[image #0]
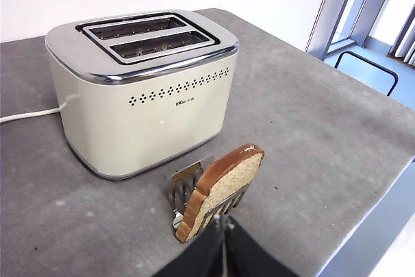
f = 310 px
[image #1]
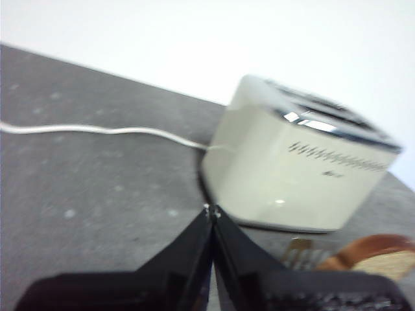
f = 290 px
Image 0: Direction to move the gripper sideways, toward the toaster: left.
